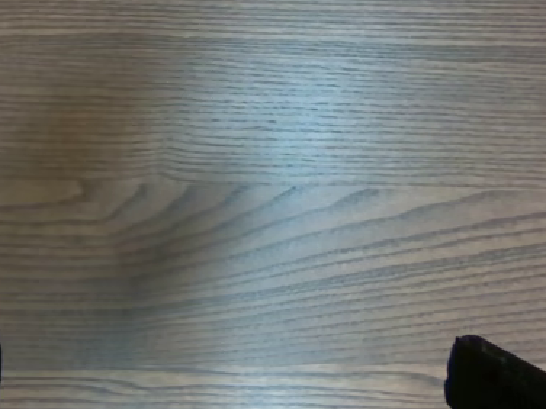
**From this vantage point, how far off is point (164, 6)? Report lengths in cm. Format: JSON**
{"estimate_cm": 27.4}

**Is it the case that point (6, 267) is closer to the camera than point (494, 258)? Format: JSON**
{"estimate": true}

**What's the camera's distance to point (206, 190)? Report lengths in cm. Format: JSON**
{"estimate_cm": 29.3}

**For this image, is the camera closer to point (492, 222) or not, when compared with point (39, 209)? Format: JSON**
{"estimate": false}

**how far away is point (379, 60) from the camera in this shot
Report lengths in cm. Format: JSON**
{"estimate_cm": 29.9}

